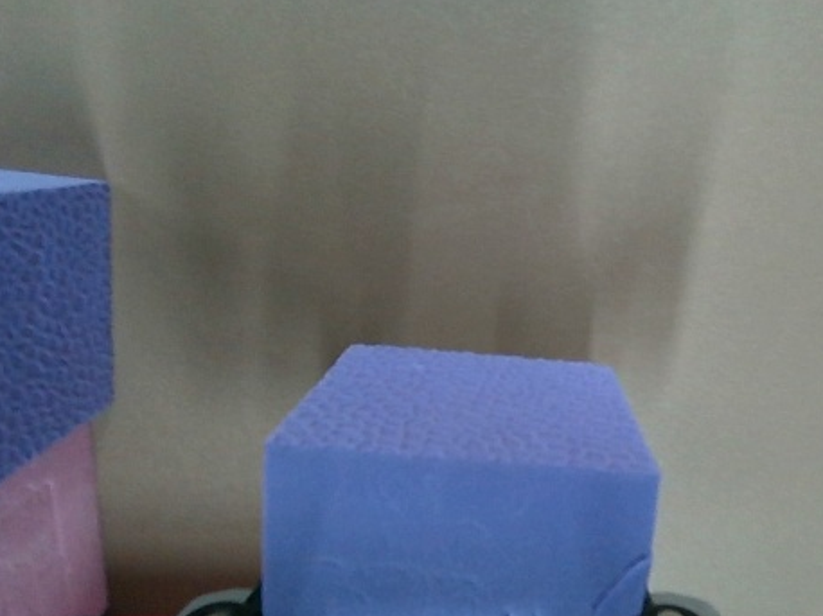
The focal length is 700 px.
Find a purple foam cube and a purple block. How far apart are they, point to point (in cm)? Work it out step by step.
Purple foam cube: at (18, 299), depth ≈ 14.4 cm
Purple block: at (460, 498), depth ≈ 10.5 cm
Offset across the image ≈ 10.0 cm
Depth offset = 14.4 - 10.5 = 3.9 cm
Distance = √(offset across the image² + depth offset²) = √(10.0² + 3.9²) = 10.7 cm
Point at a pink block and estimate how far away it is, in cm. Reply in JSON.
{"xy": [15, 568], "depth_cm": 16.2}
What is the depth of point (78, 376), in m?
0.169
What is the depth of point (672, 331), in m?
0.186
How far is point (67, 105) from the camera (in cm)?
17.0
